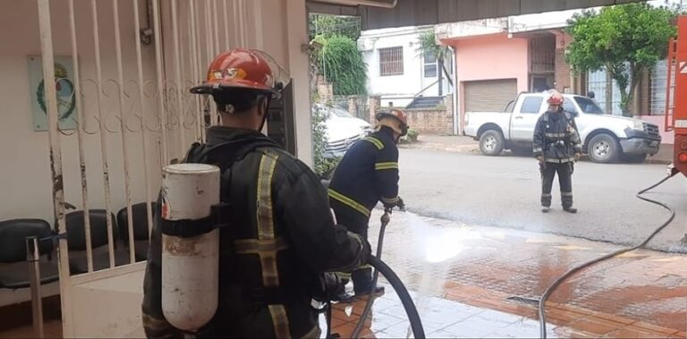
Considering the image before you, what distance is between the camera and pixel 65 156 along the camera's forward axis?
506 cm

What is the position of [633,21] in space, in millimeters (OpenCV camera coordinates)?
(7213, -3668, 16406)

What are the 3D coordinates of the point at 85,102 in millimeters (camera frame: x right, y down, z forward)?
(-1924, -500, 4922)

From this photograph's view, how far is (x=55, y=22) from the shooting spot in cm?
495

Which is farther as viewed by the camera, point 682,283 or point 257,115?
point 682,283

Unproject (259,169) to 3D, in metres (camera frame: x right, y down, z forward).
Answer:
(-0.28, 0.00, 2.18)

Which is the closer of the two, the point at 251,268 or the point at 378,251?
the point at 251,268

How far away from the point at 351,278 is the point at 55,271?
7.72 feet

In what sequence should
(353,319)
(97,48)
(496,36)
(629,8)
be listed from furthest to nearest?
(496,36) > (629,8) > (353,319) > (97,48)

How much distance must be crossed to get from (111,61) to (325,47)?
1827 cm

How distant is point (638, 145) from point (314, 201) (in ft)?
47.0

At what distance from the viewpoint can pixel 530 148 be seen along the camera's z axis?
672 inches

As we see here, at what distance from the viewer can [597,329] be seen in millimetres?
4688

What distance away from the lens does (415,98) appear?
26172 mm

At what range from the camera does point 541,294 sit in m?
5.71

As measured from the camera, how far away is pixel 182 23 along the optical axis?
4.86 metres

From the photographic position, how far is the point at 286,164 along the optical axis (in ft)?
7.18

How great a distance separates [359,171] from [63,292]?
2.50m

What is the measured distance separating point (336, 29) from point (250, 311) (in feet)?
66.5

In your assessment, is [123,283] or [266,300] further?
[123,283]

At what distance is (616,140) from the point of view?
49.4ft

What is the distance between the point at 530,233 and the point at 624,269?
6.74 feet

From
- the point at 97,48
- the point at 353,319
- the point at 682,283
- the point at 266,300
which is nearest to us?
the point at 266,300
